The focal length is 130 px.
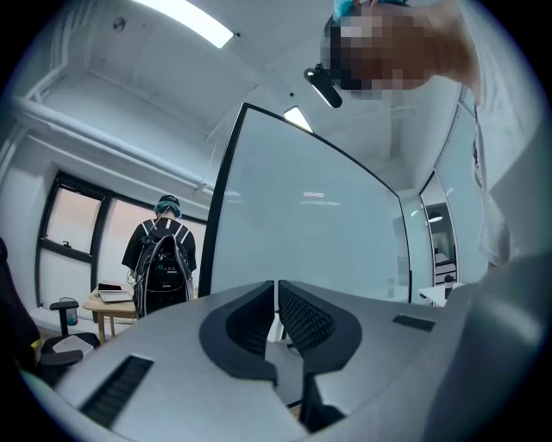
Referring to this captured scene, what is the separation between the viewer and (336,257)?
33.0cm

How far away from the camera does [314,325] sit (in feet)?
0.213

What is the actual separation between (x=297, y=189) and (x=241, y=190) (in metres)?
0.142

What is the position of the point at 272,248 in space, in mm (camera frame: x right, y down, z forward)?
(-7, 56, 258)

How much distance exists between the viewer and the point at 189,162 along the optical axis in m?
1.466

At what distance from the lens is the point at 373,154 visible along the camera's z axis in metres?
2.209

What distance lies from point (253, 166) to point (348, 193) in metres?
0.348

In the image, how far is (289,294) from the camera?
9.1 cm

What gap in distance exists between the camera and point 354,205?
1.399ft

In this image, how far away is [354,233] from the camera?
393mm

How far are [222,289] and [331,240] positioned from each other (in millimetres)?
284

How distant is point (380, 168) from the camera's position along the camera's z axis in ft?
8.063

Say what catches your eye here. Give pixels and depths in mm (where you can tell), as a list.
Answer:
- backpack (163, 255)
- whiteboard (311, 233): 309 mm

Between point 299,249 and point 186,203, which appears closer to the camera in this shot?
point 299,249

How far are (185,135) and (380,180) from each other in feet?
7.649

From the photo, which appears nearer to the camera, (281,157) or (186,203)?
(281,157)

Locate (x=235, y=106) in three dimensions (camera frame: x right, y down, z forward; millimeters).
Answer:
(-574, -1606, 1446)

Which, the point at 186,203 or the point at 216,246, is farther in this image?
the point at 186,203
